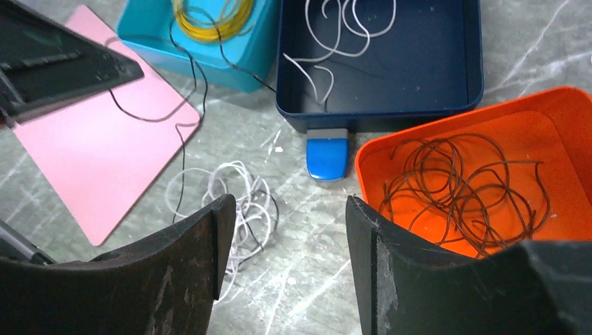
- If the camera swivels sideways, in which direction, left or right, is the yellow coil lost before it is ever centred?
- Right
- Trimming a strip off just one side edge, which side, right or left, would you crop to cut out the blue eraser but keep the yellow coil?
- Right
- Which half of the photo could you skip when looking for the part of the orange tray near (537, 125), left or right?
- Left
